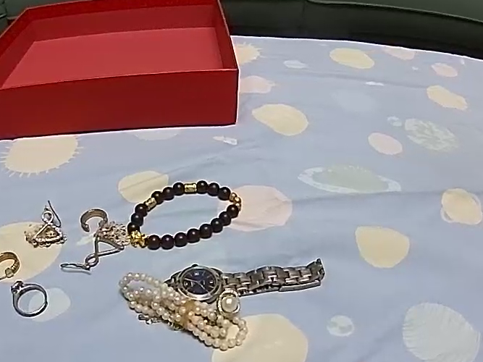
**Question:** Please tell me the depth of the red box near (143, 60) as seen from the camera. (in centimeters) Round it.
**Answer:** 44cm

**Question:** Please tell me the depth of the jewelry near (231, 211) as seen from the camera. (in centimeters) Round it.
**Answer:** 28cm

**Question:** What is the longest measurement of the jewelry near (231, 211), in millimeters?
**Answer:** 75mm

